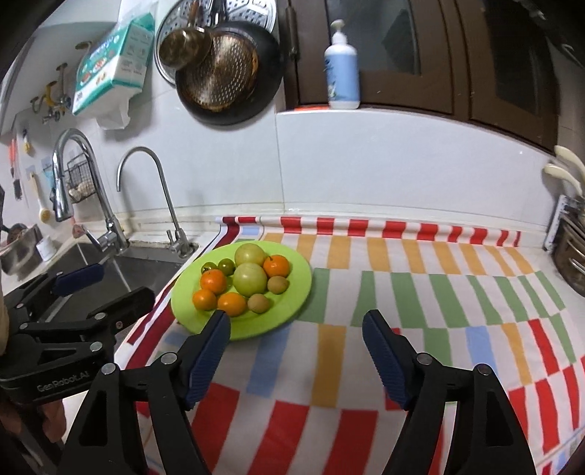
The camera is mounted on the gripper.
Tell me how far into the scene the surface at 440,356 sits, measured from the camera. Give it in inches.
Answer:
8.0 inches
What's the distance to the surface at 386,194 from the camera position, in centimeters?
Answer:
42.3 centimeters
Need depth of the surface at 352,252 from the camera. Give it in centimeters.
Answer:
40.9 centimeters
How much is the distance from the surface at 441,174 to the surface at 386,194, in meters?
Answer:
0.128 meters
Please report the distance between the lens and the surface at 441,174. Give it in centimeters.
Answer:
37.0 centimeters
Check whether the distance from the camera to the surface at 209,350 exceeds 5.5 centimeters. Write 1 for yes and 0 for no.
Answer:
1
